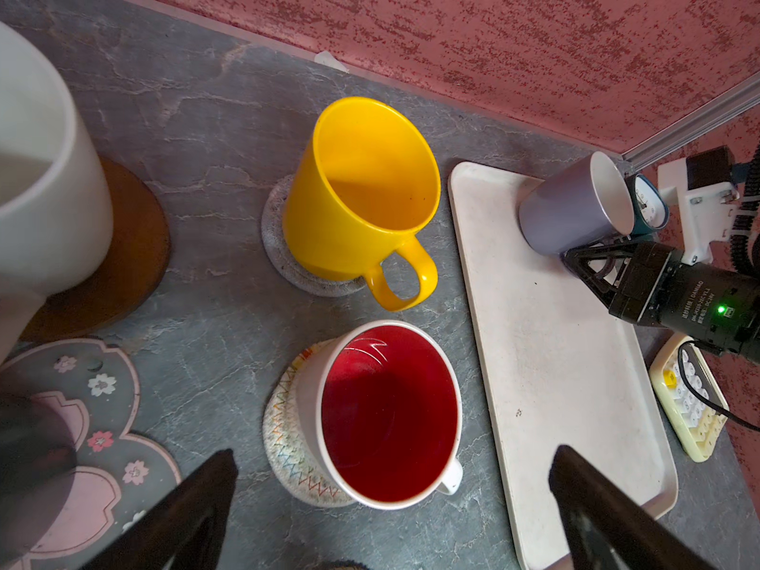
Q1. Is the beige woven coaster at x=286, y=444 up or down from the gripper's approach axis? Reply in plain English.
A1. In the gripper frame, pointing straight at the beige woven coaster at x=286, y=444 requires the gripper to move down.

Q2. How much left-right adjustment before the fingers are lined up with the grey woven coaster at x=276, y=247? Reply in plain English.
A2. Should be 8.5 cm left.

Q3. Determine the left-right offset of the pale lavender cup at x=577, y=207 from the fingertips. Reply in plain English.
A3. From here, 19.2 cm right.

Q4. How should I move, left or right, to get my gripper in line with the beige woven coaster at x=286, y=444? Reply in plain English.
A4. Left, as far as I can tell.

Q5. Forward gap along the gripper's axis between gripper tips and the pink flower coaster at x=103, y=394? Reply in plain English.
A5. The pink flower coaster at x=103, y=394 is 7.4 cm ahead.

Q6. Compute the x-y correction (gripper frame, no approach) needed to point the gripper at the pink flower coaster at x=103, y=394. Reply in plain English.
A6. The gripper should go 16.0 cm left and 4.5 cm down.

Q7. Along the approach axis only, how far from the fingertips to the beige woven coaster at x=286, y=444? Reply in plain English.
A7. 8.2 cm.

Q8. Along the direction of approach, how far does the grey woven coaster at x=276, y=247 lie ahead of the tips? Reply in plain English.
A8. Still 16.7 cm.

